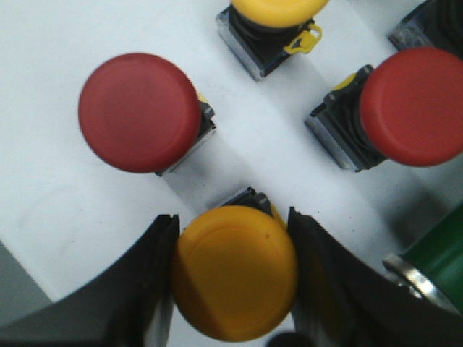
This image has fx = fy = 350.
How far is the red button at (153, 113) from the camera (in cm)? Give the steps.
True size ≈ 3.7 cm
Edge pixels: (79, 113), (200, 113)
Apparent size = 200 - 79 = 121 px
Depth = focal length × true size / apparent size = 350 × 3.7 / 121 = 10.7 cm
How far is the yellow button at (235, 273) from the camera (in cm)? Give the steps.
True size ≈ 3.7 cm
Edge pixels: (172, 273), (296, 273)
Apparent size = 296 - 172 = 124 px
Depth = focal length × true size / apparent size = 350 × 3.7 / 124 = 10.4 cm
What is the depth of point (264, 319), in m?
0.100
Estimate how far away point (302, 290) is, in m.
0.106
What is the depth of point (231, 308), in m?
0.100
